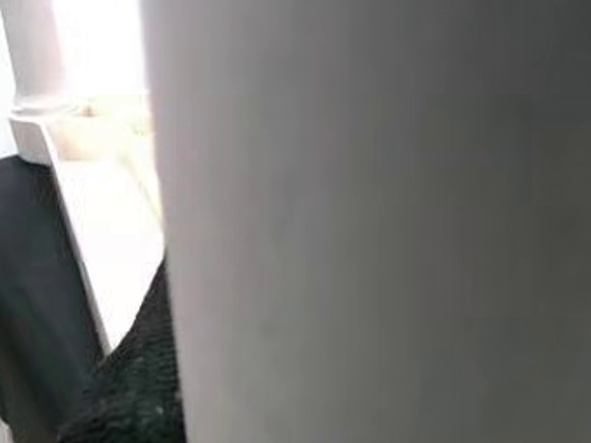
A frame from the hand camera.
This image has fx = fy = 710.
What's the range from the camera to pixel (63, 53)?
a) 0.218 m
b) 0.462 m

b

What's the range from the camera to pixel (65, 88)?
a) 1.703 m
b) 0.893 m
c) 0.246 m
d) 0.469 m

d

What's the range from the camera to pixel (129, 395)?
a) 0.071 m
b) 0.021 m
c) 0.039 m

a

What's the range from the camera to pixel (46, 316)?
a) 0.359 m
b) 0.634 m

a

